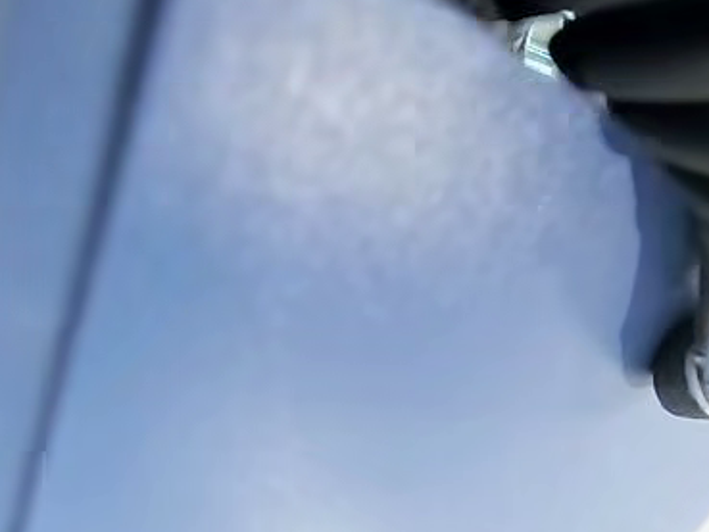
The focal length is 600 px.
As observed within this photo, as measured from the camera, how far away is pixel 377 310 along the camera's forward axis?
0.079m

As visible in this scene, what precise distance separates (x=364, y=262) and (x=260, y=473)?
1.38 inches

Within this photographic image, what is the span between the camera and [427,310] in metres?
0.082

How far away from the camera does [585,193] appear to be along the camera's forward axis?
0.270 ft

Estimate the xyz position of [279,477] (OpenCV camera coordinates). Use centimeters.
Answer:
(-1.1, 3.1, 8.7)

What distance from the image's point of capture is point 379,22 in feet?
0.216

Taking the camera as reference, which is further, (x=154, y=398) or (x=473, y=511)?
(x=473, y=511)

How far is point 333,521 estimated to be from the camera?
0.309 ft

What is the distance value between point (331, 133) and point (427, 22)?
0.016m

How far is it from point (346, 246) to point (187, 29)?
0.027 meters

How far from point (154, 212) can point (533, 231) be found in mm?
48

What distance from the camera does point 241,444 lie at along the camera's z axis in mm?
83

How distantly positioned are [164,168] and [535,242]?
0.048 metres

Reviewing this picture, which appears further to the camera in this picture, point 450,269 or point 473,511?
point 473,511

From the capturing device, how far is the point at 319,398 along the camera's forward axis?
0.272 ft

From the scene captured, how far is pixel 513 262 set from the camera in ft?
0.273

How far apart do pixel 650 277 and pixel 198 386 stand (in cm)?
7.0

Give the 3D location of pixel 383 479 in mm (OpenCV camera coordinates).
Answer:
(5, 34, 93)

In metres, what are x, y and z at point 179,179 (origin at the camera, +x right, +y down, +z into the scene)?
(-0.018, -0.009, 0.067)

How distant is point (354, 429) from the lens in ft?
0.285
